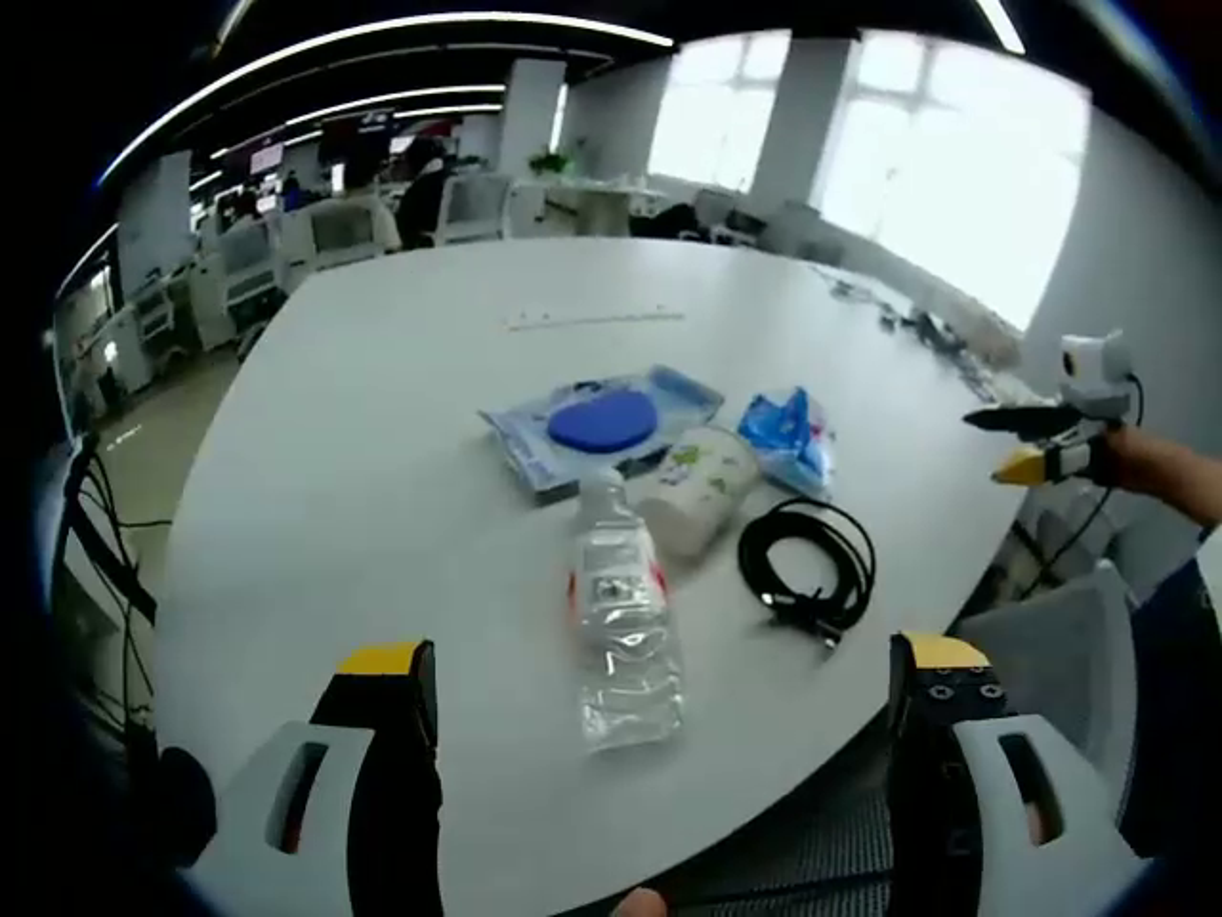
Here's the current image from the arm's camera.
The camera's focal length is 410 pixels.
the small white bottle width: 0.048 metres
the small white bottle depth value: 0.190 metres
